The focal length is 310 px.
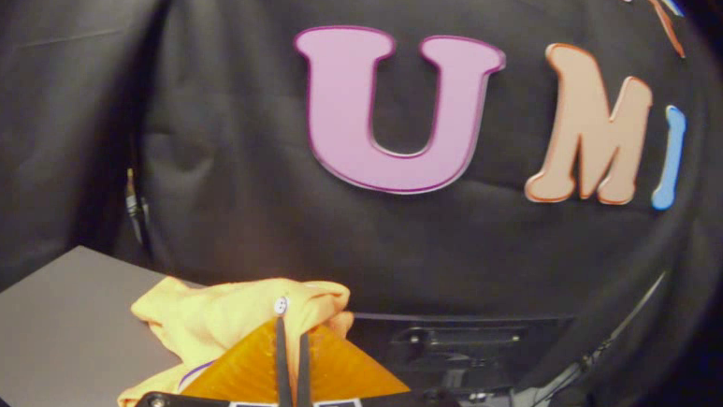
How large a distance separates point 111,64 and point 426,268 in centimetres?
69.1

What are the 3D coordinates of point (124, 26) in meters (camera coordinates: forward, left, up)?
(0.297, 0.356, 0.332)

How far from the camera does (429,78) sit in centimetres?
42.4

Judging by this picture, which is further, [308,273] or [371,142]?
[308,273]

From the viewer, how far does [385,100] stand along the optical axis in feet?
1.482

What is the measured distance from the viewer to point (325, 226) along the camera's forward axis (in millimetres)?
562

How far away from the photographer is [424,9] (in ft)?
1.228

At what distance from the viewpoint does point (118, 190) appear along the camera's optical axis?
44.0 cm

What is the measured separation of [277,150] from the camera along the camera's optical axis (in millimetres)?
518

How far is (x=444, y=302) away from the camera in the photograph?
0.591m

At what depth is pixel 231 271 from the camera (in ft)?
1.999

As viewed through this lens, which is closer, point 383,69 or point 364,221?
point 383,69

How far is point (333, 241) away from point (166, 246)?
0.362 m

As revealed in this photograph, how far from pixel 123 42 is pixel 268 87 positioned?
0.273 metres

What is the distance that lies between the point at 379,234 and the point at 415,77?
1.021 ft

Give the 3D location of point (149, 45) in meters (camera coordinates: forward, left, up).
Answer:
(0.364, 0.347, 0.318)

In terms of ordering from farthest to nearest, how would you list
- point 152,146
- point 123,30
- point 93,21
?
point 152,146 → point 123,30 → point 93,21

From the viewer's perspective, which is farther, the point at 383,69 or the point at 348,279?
the point at 348,279

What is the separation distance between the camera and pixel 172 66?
1.364 feet

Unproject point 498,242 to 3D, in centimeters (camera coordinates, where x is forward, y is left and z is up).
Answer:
(52.4, -25.7, -8.2)

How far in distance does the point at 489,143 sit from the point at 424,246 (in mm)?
235

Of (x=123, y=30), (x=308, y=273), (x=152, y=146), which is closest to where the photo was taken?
(x=123, y=30)

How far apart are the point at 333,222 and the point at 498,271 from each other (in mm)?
343
